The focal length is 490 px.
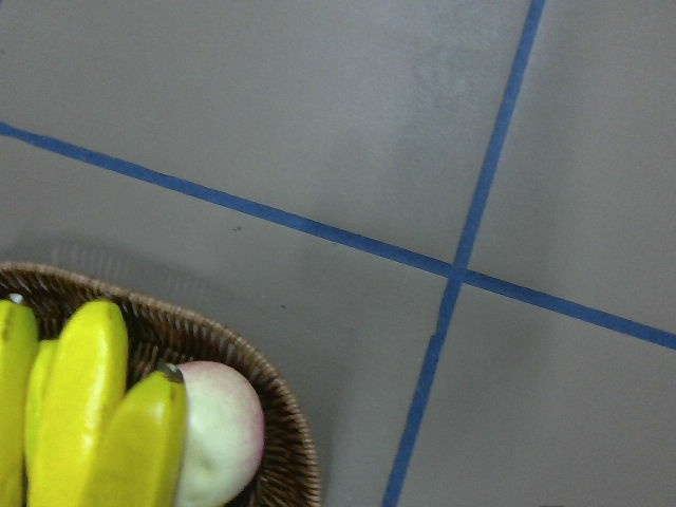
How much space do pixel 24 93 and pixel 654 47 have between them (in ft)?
1.587

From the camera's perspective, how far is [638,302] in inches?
13.11

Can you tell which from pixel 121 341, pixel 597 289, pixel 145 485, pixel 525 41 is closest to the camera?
pixel 145 485

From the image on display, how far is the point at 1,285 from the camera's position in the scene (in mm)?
307

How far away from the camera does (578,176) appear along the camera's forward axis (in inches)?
13.67

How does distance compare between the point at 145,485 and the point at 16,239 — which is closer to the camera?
the point at 145,485

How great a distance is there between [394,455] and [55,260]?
0.937ft

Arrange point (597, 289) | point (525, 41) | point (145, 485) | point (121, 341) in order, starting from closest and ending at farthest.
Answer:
point (145, 485), point (121, 341), point (597, 289), point (525, 41)

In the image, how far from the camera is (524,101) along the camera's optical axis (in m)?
0.357

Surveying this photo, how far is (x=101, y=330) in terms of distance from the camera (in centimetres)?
27.3

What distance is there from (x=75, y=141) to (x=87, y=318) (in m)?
0.174

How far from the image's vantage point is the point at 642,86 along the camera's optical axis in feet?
1.158

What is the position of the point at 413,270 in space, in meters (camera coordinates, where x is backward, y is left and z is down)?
(-0.347, -0.053, 0.014)

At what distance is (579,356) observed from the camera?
1.086 feet

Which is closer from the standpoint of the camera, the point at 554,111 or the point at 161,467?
the point at 161,467

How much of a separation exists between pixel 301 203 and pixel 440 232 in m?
0.103

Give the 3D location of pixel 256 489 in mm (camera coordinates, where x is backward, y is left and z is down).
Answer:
(-301, 51, 147)

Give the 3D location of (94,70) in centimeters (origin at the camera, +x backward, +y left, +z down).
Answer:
(-38.6, 19.4, -14.4)

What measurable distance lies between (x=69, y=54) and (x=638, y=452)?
0.510 m

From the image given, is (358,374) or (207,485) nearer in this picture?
(207,485)

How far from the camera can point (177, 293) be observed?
357 mm

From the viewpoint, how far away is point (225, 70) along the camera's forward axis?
1.241 ft

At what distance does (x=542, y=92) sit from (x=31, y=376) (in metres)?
0.382
